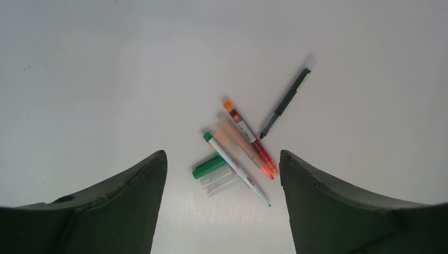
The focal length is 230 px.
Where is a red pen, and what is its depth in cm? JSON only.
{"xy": [249, 137], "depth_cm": 27.9}
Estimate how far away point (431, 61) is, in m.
0.31
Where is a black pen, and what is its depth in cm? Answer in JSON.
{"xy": [291, 92], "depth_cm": 28.0}
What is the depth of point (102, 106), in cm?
25.2
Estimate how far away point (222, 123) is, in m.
0.28
